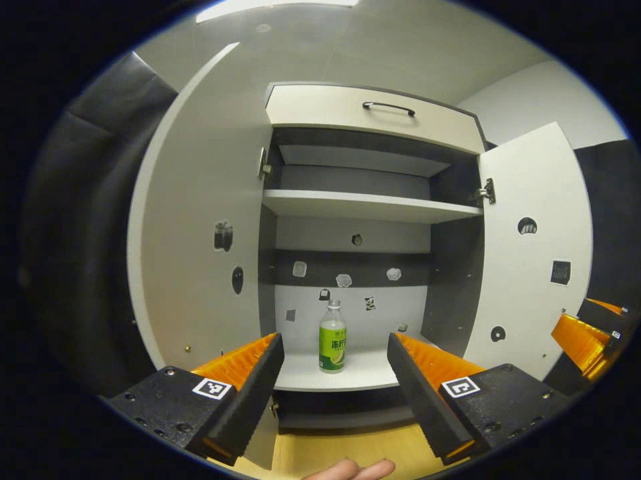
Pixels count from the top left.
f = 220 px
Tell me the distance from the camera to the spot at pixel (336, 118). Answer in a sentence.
Its depth is about 14.8 inches.
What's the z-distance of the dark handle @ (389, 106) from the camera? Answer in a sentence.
That's 14.4 inches.
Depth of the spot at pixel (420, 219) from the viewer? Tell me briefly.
Looks like 22.2 inches.
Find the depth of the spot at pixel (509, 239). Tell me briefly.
About 11.7 inches from the camera.
